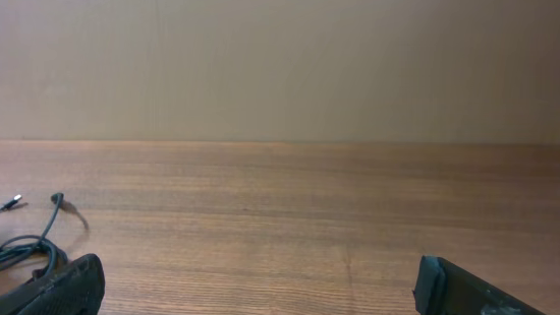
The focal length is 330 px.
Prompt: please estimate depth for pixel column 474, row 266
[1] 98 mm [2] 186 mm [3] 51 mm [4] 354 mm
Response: [4]

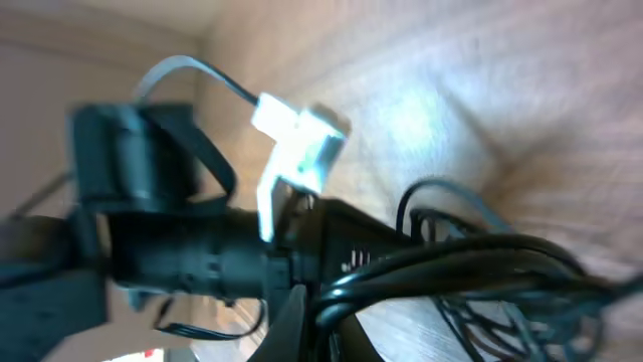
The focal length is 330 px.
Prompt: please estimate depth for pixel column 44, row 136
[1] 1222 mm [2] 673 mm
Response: [2]

